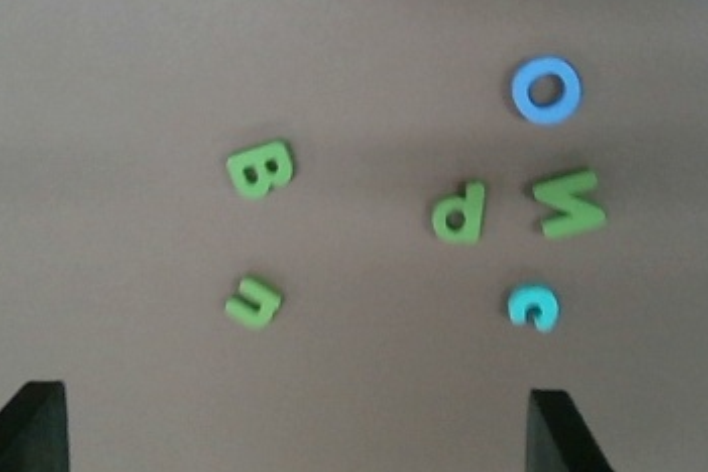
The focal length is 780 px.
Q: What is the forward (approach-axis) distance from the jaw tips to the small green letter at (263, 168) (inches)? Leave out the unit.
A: 9.2
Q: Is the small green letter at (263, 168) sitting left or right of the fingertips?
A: left
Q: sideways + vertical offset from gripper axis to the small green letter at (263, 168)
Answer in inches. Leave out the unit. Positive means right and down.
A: (-1.3, -0.9)
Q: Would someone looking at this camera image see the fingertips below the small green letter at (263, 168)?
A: yes
